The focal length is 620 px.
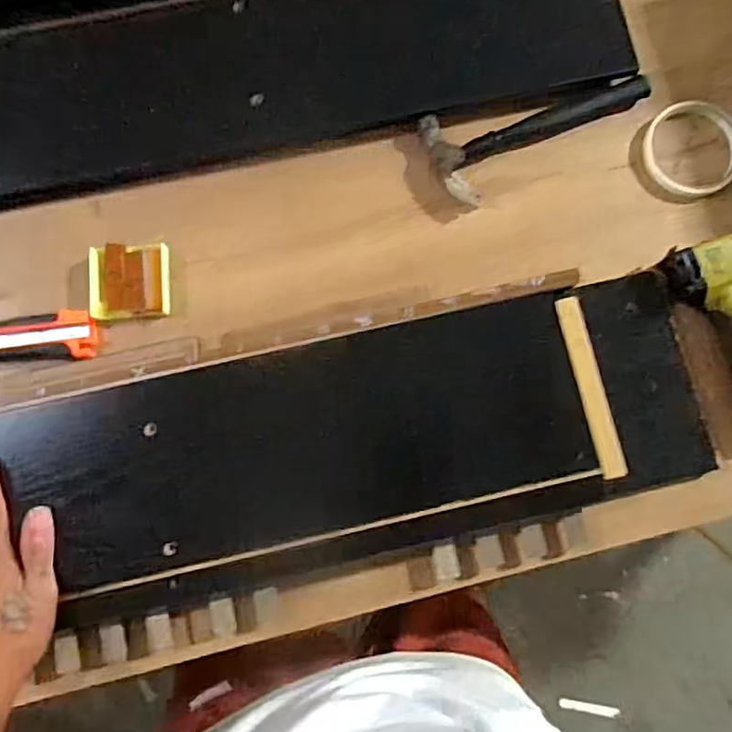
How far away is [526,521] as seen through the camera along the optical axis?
0.518 meters

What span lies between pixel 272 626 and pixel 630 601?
1.164m

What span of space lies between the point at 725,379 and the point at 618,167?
21.3 centimetres

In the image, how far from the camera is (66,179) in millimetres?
585

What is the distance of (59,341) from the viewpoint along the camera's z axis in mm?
547

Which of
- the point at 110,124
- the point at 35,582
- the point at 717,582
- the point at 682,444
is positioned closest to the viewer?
the point at 35,582

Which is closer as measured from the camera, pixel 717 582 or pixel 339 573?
pixel 339 573

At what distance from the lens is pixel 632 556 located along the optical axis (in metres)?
1.449

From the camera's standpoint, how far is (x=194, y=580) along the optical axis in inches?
19.93

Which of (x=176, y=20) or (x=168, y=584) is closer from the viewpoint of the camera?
(x=168, y=584)

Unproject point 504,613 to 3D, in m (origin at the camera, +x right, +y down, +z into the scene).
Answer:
(0.322, 0.566, 1.457)

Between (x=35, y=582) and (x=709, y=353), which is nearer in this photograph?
(x=35, y=582)

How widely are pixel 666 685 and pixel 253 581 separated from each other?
121.4 cm

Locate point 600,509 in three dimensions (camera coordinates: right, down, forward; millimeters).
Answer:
(195, 118, 518)

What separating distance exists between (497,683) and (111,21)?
2.287ft

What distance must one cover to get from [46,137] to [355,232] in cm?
30.5

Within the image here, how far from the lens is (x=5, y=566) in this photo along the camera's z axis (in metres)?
0.475

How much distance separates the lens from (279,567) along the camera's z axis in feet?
1.712

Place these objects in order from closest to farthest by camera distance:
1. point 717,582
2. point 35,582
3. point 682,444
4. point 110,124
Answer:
1. point 35,582
2. point 682,444
3. point 110,124
4. point 717,582

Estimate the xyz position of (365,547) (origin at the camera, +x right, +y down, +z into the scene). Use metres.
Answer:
(0.000, 0.150, 0.526)

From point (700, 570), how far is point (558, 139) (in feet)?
3.846

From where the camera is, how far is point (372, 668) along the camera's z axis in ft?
1.791

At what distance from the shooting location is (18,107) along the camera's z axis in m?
0.577
